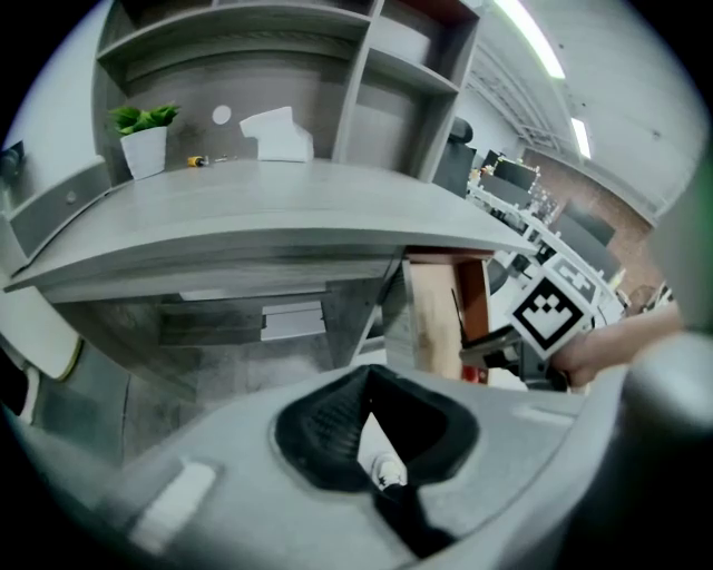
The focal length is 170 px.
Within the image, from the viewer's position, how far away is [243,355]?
2.023 feet

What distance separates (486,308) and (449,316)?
79mm

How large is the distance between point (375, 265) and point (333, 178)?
0.122m

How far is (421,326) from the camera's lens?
27.4 centimetres

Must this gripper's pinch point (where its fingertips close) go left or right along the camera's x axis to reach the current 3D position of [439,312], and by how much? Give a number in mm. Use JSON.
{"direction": "right", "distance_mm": 135}

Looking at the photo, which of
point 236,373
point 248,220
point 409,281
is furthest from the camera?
point 236,373

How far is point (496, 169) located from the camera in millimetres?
1773

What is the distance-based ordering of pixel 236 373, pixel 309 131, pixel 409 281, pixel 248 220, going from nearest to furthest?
pixel 248 220 < pixel 409 281 < pixel 309 131 < pixel 236 373

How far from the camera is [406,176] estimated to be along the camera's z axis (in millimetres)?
426

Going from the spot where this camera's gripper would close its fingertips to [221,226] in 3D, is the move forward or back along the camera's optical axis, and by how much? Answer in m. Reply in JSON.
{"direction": "back", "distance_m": 0.038}

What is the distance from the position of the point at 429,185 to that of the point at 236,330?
27.72 inches

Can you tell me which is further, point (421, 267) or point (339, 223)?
point (421, 267)

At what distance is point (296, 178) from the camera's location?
16.5 cm

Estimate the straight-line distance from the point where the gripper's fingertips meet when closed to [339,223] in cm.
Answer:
9.2

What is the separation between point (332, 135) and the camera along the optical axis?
1.192 ft

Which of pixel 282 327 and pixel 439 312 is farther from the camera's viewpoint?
pixel 282 327

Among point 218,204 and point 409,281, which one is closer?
point 218,204

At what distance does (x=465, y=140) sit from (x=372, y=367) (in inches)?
49.23

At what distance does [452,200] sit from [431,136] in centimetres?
30.1

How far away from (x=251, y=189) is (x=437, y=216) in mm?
174

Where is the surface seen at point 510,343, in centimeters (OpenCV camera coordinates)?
(18.4, 7.7, 16.3)

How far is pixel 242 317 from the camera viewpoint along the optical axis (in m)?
0.480

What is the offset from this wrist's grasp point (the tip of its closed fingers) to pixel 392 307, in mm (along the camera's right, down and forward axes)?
(35, -15, 130)

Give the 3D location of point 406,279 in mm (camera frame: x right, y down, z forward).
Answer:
(54, -2, 208)

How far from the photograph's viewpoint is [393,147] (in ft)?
1.415

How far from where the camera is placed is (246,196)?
10.4 cm

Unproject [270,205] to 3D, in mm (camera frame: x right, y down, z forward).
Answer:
(-62, -51, 98)
